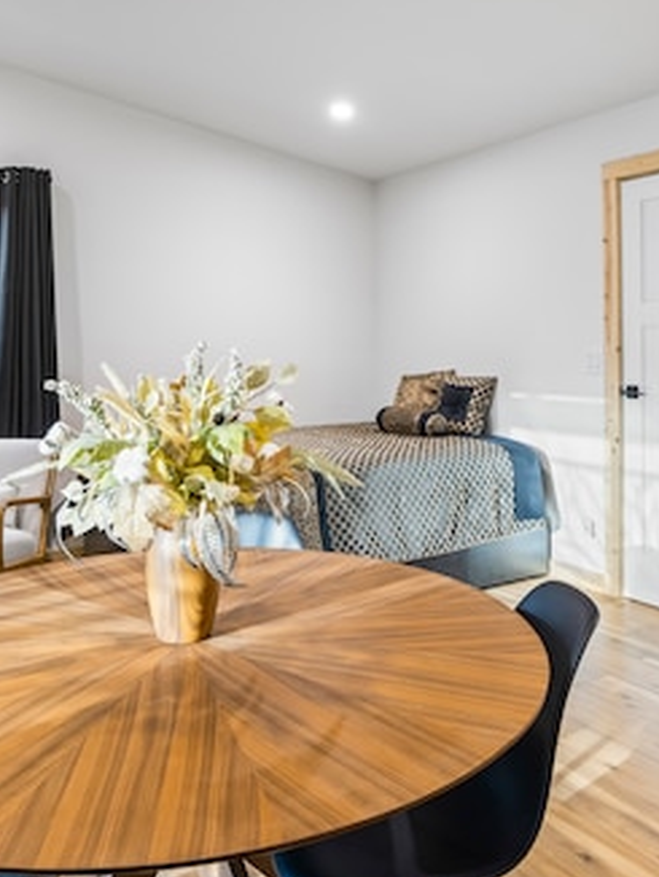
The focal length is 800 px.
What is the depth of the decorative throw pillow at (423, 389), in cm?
492.6
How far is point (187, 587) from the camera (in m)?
1.359
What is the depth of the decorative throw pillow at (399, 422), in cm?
469.5
